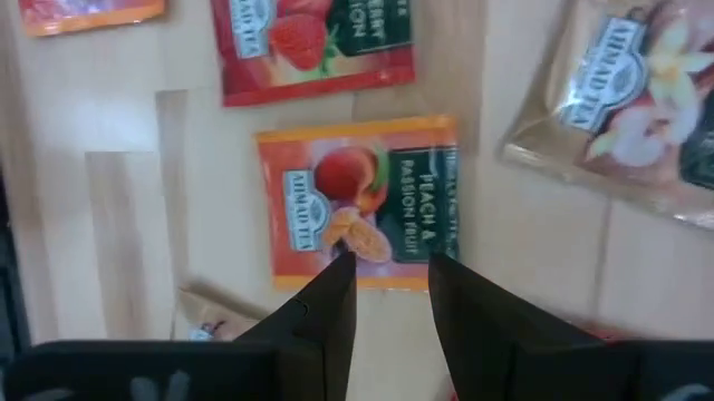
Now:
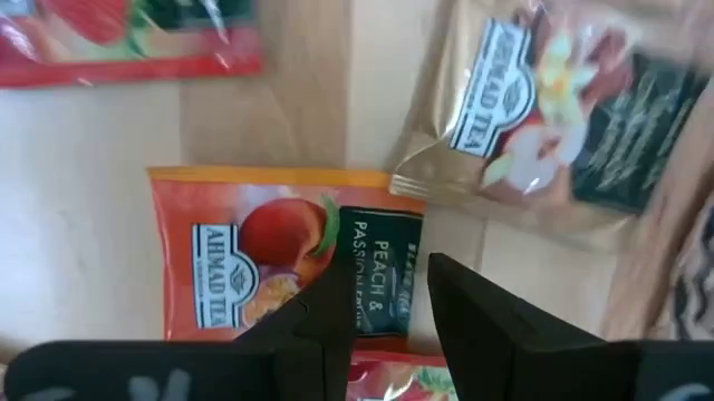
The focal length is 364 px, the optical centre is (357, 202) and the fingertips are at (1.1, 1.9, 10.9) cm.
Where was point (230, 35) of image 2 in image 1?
[392, 55]
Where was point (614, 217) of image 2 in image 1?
out of view
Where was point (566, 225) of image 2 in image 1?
[676, 202]
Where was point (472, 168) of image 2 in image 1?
[578, 142]
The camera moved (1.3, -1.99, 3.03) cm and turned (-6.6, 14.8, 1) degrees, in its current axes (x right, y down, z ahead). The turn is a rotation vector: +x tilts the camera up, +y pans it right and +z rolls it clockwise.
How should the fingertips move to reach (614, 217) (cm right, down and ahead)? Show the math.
In image 1: out of view, so can't triangulate
Estimated depth ≈ 10.7 cm
Right of the camera = (x - centre x) × depth / focal length = (614 - 357) × 10.7 / 364 = 7.6 cm
Down from the camera = (y - centre y) × depth / focal length = (217 - 202) × 10.7 / 364 = 0.4 cm
Offset = (right, down, depth) - fingertips = (7.6, 0.4, 10.7) - (1.1, 1.9, 10.9) = (6.5, -1.5, -0.2) cm
Is that point where the fingertips would close? no
